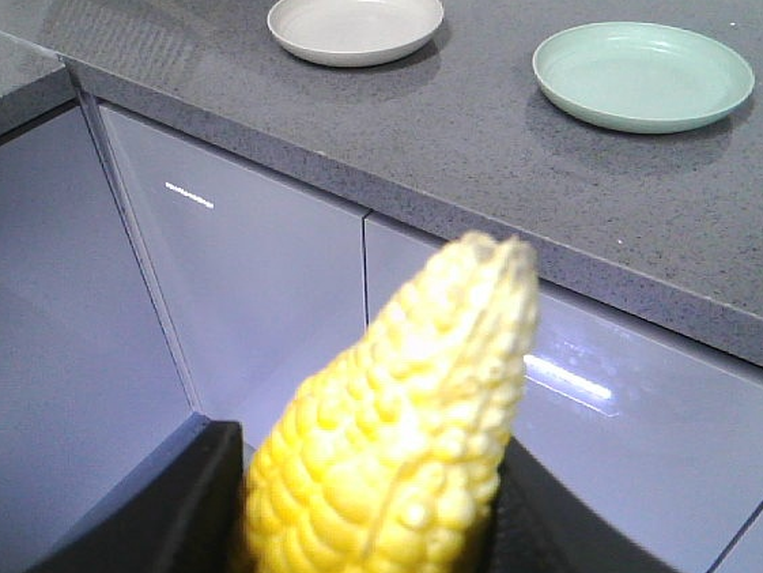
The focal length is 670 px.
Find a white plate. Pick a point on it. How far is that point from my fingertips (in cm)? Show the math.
Where the fingertips would meet: at (358, 469), depth ~ 12.0 cm
White plate: at (347, 31), depth ~ 81.6 cm
Ahead = object depth - fingertip depth = 81.6 - 12.0 = 69.6 cm
Right of the fingertips ~ -1.3 cm
Down from the fingertips ~ -35.5 cm
Total distance = sqrt(ahead**2 + right**2 + down**2) = sqrt(69.6**2 + (-1.3)**2 + (-35.5)**2) = 78.1 cm
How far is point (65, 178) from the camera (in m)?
0.889
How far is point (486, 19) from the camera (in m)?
0.824
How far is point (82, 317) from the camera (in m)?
1.043
